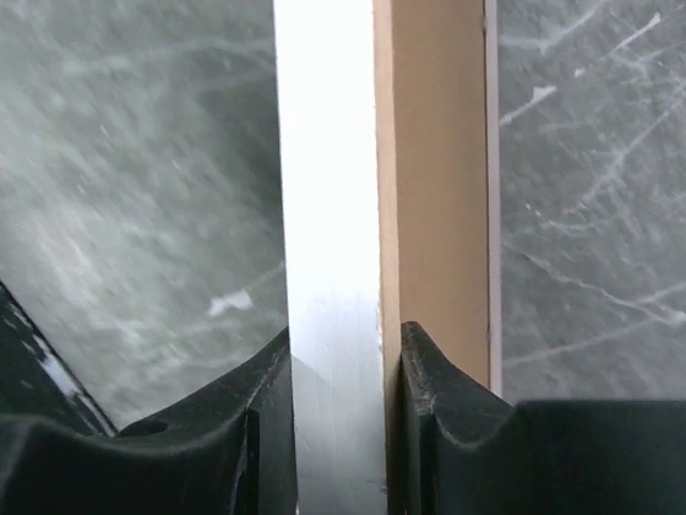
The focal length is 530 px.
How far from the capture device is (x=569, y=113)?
0.42m

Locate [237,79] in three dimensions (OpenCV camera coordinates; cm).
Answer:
(-7.7, -13.0, 39.4)

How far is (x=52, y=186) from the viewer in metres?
0.39

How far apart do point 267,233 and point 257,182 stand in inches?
1.53

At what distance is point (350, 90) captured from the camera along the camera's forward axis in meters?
0.10

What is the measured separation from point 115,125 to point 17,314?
0.15 m

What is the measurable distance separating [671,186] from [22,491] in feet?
1.69

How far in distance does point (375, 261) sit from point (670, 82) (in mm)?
452

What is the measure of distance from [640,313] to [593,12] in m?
0.26

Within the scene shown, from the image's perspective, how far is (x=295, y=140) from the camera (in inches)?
4.15

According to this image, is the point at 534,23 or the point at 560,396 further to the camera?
the point at 560,396

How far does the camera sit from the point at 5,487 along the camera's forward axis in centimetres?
3.2

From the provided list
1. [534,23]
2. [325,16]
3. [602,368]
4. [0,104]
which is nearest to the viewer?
[325,16]

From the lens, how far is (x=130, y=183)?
0.39 metres

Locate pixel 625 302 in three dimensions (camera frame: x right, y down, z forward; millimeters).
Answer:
(245, 39, 444)

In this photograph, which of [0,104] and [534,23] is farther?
[534,23]

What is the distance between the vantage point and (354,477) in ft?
0.36

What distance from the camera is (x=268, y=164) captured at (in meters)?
0.40

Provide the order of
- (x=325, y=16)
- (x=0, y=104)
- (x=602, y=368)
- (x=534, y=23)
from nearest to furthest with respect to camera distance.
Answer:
(x=325, y=16), (x=0, y=104), (x=534, y=23), (x=602, y=368)

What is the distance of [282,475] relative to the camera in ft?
0.33

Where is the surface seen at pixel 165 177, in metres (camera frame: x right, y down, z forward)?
(-0.127, -0.058, 0.394)

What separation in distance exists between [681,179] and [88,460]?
0.52 metres
